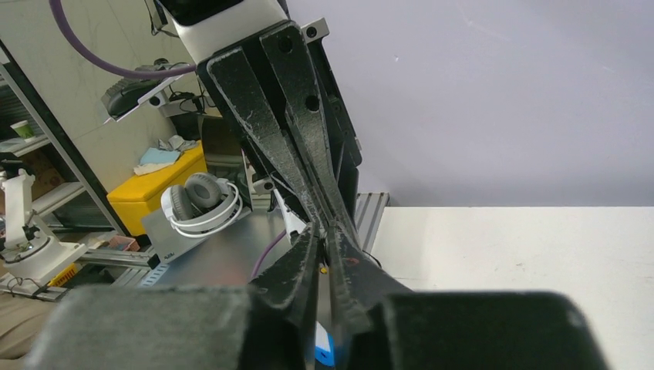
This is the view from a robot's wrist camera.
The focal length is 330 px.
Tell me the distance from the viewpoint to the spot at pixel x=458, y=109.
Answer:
The distance between the lens and the spot at pixel x=458, y=109 is 64.7cm.
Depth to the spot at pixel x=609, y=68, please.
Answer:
The spot at pixel x=609, y=68 lies at roughly 53.4cm from the camera.
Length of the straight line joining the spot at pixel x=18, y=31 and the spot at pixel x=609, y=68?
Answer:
A straight line from the spot at pixel x=18, y=31 to the spot at pixel x=609, y=68 would be 275.1cm long.
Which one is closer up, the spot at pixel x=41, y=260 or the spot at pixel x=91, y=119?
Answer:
Measured from the camera, the closer of the spot at pixel x=41, y=260 and the spot at pixel x=91, y=119 is the spot at pixel x=41, y=260.
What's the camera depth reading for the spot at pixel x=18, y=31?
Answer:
Seen from the camera, the spot at pixel x=18, y=31 lies at a depth of 192.9cm.
